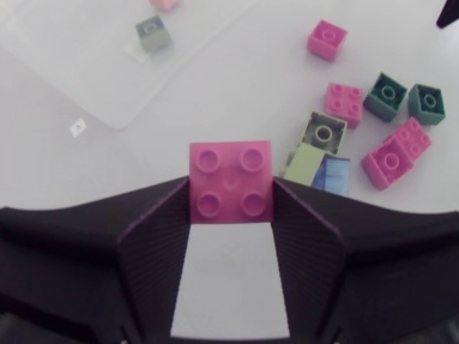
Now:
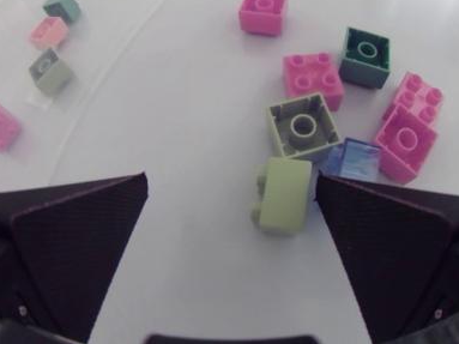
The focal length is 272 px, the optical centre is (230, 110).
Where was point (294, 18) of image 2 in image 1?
[347, 51]
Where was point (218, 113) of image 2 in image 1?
[275, 104]
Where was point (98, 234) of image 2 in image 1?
on the gripper
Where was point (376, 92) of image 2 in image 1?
[386, 124]
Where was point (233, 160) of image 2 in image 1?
[276, 138]
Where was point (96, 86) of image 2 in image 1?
[189, 57]
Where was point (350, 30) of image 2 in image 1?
[381, 75]
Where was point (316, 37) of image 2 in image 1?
[359, 71]
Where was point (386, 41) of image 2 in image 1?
[404, 90]
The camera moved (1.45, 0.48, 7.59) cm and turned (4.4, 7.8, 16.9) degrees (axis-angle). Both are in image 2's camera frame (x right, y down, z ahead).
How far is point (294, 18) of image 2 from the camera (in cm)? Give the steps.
Same point in image 1: (347, 51)
Lens distortion: too large to triangulate
Depth ≈ 20.6 cm
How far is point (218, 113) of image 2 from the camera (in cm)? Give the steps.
Same point in image 1: (275, 104)
Lens distortion: small
With the camera's turn undone = (275, 104) rotated by (-4.4, -7.8, -16.9) degrees = (237, 117)
Shift in x = 237 - 218 = 19 px
Pixels from centre = 237 - 230 = 7 px
Depth = (focal length × move right - pixels from centre × move ahead) / shift = (272 × 1.45 - 7 × 7.59) / 19 = (394.4 - 53.13) / 19 = 341.27 / 19 = 18.0 cm
